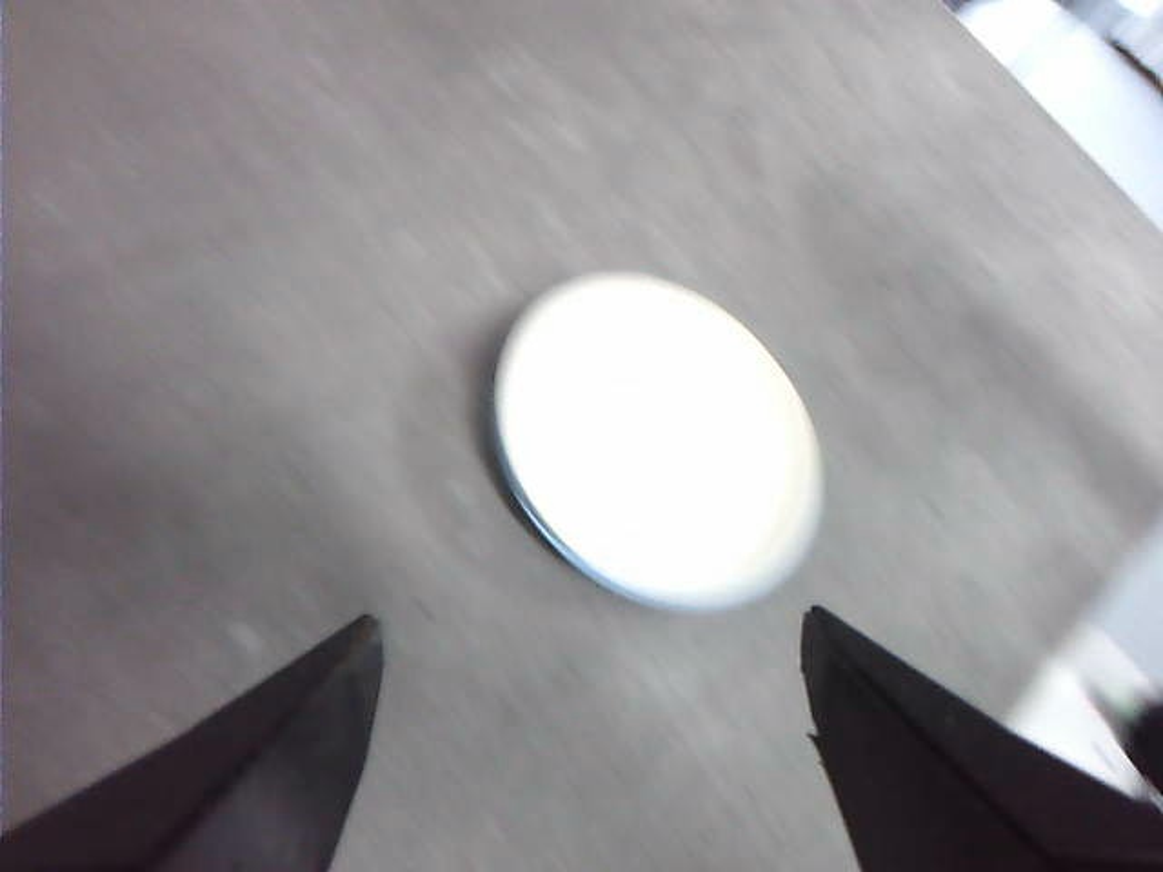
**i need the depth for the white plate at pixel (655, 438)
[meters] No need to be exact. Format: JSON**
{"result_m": 0.50}

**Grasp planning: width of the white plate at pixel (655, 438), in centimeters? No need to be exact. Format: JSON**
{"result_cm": 23}

